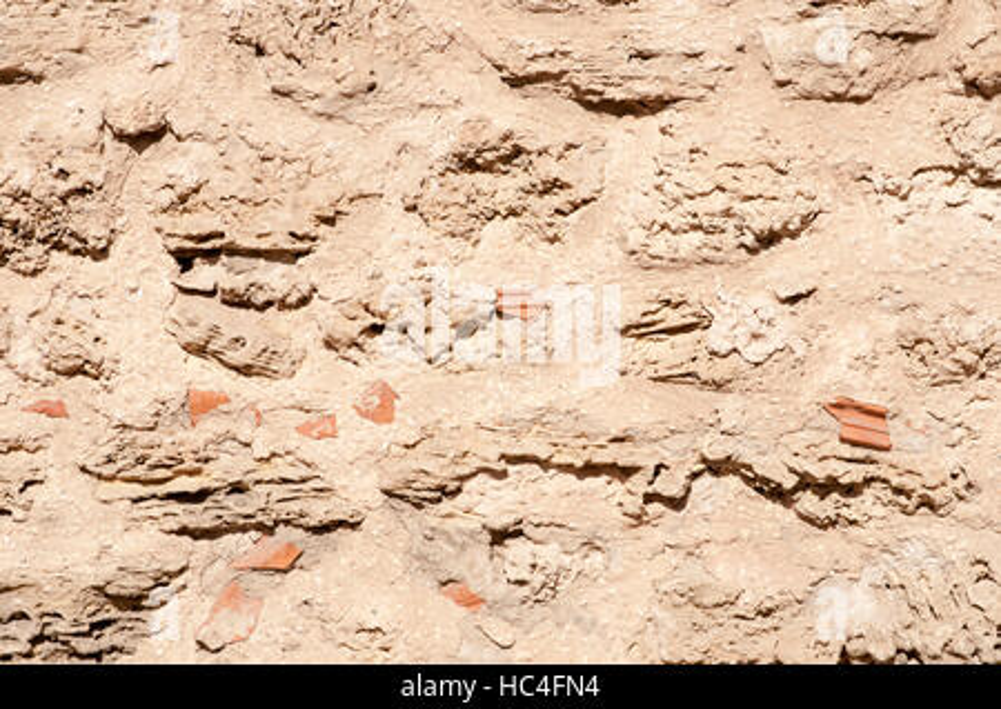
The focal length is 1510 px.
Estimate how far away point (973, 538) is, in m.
1.732
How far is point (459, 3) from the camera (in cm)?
171.2
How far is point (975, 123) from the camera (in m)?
1.658
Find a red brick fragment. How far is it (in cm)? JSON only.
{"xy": [268, 556], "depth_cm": 183.3}
